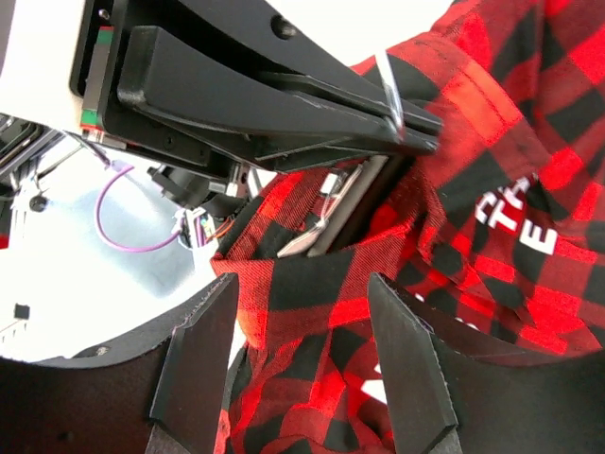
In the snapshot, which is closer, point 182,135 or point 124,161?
point 182,135

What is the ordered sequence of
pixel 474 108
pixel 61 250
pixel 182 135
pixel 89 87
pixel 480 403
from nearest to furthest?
pixel 480 403 < pixel 89 87 < pixel 182 135 < pixel 474 108 < pixel 61 250

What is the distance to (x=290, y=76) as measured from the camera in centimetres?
13.0

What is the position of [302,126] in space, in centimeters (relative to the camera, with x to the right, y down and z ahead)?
(-0.2, -3.8, 13.3)

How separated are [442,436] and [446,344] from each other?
1.7cm

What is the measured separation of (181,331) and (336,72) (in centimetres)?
10.3

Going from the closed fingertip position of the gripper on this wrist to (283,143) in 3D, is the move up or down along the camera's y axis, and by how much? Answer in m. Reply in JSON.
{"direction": "up", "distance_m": 0.058}

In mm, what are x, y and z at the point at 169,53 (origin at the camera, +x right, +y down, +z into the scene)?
(-38, -49, 102)

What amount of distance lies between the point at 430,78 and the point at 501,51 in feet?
0.19

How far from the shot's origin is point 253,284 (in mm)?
168

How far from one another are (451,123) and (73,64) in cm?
14.8

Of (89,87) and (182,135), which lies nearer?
(89,87)

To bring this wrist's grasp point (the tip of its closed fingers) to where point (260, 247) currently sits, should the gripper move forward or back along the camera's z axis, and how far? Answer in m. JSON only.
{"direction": "forward", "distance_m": 0.029}

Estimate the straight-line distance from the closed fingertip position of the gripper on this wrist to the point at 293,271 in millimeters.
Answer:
24

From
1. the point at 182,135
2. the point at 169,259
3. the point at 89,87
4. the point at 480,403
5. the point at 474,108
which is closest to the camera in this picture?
the point at 480,403

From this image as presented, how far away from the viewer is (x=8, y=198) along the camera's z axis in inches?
33.56

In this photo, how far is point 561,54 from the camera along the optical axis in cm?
22.7

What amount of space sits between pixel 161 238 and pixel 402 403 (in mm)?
575

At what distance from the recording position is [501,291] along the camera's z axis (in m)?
0.38

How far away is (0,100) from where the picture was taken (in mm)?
101

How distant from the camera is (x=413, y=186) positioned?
18.6 centimetres

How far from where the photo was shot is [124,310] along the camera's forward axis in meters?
0.58

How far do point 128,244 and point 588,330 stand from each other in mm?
647

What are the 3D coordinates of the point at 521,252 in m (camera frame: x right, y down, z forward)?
(0.225, 0.022, 0.385)

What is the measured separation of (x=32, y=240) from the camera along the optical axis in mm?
760

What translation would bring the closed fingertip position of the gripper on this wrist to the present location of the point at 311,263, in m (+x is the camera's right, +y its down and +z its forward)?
(0.004, -0.004, 0.026)

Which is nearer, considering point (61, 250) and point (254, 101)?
point (254, 101)
